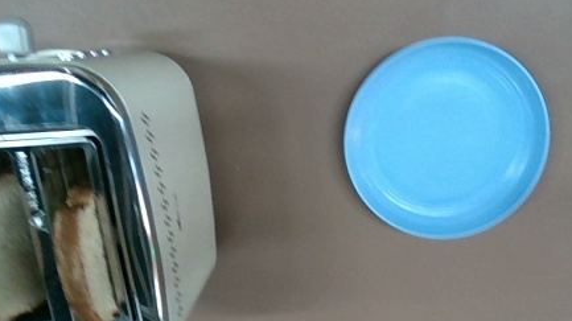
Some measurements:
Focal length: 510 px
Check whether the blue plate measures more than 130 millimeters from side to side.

Yes.

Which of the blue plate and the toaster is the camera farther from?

The blue plate.

